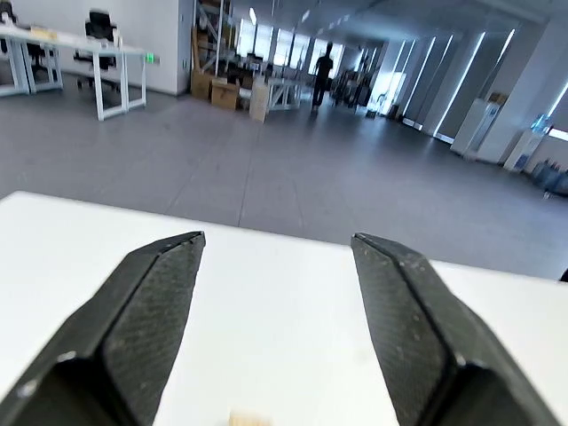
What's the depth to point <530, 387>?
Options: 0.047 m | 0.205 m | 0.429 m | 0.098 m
0.047 m

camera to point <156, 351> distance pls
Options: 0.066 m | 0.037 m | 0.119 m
0.066 m

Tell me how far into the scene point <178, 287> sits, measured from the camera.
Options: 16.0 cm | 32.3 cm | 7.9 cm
7.9 cm

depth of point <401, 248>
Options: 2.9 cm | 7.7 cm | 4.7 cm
7.7 cm

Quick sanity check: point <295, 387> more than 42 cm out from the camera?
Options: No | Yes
No

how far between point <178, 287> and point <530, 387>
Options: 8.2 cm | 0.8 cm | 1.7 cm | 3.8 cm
8.2 cm

